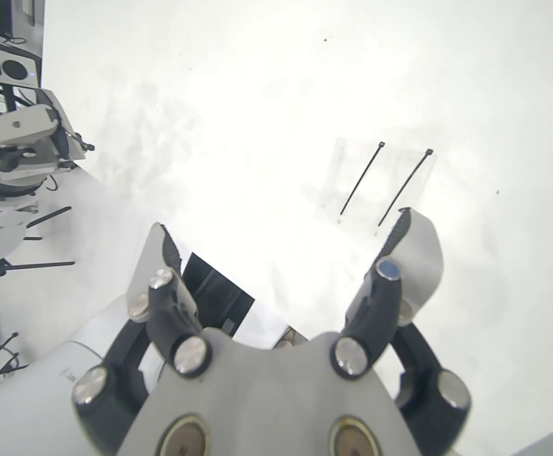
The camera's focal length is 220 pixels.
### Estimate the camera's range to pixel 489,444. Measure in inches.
10.4

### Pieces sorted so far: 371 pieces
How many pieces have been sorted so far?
371 pieces

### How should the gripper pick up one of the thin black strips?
Close the fingertips gently across the strip near its middle, keeping them almost level with the surface.

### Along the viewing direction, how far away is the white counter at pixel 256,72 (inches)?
10.2

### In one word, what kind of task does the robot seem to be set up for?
Grasping

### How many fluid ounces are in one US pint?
16 fluid ounces

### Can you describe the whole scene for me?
A two-fingered gripper is seen from above, open over a bright white surface. Two thin black strips with small heads, which look like cable ties, lie on or in a clear rectangular piece of plastic. Along the left edge there is other grey and black equipment, including what looks like part of another robot arm.

